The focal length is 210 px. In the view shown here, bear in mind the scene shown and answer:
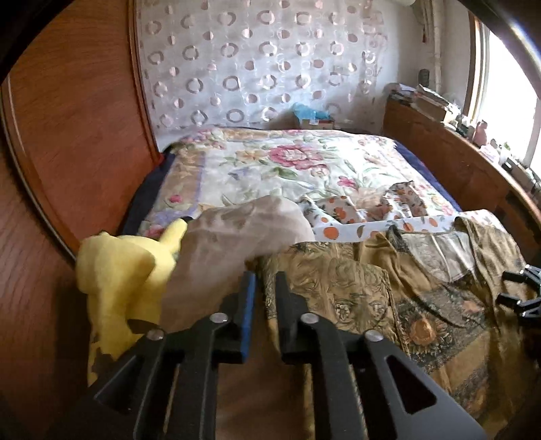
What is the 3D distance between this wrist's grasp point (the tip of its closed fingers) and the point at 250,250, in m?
0.056

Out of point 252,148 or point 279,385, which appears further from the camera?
point 252,148

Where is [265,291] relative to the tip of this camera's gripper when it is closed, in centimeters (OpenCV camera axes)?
(0.0, 0.9, 0.9)

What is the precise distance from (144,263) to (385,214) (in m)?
0.663

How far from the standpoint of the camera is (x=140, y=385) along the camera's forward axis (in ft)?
0.122

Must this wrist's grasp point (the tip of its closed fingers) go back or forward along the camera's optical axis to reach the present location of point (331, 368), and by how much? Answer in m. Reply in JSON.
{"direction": "back", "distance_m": 0.084}

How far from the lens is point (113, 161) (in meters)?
0.562

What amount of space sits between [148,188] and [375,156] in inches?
43.77

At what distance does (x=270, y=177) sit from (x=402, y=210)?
1.700ft

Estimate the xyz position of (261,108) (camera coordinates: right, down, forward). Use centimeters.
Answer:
(-2.7, -103.1, 160.3)

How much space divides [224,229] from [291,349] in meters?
0.158

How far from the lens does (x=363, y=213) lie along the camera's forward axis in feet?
2.077

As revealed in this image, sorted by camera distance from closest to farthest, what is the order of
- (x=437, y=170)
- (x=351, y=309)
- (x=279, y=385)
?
(x=279, y=385), (x=351, y=309), (x=437, y=170)

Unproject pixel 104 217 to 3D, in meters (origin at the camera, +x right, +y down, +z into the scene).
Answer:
(-0.506, -0.034, 0.516)

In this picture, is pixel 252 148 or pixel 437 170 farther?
pixel 437 170

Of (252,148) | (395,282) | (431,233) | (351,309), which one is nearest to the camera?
(351,309)

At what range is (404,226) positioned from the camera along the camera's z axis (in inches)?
9.96

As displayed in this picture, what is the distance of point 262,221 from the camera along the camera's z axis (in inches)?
8.07

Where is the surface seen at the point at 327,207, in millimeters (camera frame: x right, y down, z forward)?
(194, -62, 624)

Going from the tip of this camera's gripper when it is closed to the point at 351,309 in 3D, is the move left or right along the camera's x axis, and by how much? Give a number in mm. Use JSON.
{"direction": "right", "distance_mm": 74}

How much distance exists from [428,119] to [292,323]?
1940 millimetres

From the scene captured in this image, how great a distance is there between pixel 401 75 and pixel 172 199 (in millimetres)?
2312

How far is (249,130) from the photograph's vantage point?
1.116 metres

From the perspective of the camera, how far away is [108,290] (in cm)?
22.0

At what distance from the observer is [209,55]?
119.5 cm

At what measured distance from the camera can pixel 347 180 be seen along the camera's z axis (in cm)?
78.7

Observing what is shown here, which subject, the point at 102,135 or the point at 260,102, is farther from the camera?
the point at 260,102
